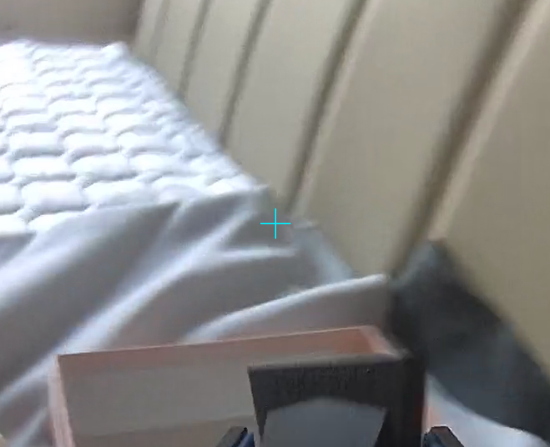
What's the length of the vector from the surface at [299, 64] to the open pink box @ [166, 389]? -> 41.8 cm
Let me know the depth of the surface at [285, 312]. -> 44.3 cm
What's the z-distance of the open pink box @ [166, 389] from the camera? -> 33.0 cm
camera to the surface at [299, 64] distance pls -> 64.8 cm
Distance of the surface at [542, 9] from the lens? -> 38.8 cm
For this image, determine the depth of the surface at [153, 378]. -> 32.4 cm
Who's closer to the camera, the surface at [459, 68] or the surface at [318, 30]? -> The surface at [459, 68]
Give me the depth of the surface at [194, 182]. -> 68.7 cm
